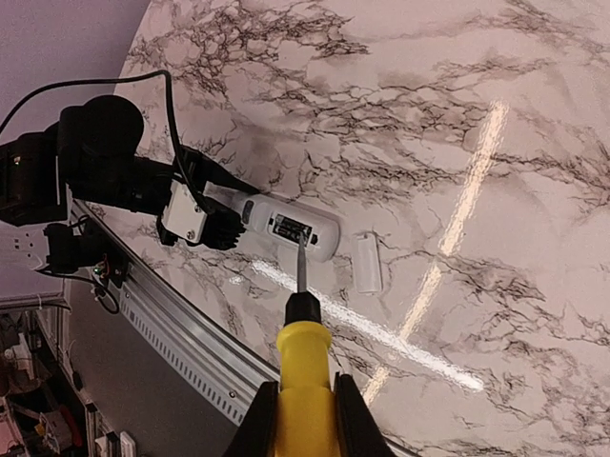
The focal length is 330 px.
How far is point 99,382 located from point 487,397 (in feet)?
2.606

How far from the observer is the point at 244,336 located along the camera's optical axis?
15.84 inches

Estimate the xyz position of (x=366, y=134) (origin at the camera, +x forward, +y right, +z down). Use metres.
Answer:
(0.325, 0.071, -0.094)

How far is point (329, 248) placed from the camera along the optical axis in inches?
13.06

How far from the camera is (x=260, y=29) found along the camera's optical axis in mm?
398

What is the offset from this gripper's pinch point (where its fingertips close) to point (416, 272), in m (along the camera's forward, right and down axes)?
(0.205, 0.112, -0.007)

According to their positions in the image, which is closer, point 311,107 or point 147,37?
point 311,107

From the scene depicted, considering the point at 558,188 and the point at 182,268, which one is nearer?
the point at 558,188

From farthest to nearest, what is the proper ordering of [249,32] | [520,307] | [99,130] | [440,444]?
1. [249,32]
2. [440,444]
3. [520,307]
4. [99,130]

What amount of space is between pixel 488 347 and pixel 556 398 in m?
0.098

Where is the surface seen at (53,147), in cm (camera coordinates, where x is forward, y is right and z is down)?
(24.4, -22.8, -7.4)

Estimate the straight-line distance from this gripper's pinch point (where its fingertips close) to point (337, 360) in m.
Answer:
0.265

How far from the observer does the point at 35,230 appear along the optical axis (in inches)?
16.45

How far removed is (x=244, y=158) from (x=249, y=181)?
31 millimetres

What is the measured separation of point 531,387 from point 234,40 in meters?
0.561

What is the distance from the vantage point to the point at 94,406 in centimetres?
66.5

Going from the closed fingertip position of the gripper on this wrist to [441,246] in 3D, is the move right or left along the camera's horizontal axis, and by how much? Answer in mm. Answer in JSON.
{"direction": "right", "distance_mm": 133}

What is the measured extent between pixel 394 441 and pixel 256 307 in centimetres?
22.9

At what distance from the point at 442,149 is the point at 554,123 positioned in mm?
117

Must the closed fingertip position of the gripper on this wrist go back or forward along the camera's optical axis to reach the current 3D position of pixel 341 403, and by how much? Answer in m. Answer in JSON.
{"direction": "back", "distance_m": 0.019}

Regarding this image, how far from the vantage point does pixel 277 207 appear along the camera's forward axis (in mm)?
358

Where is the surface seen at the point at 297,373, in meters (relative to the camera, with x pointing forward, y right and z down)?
(0.087, 0.000, 0.042)

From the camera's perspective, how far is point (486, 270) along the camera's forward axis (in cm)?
26.5

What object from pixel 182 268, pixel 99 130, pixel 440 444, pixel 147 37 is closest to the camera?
pixel 99 130

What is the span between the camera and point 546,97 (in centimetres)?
23.1

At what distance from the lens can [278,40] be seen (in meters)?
0.381

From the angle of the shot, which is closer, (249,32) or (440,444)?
(440,444)
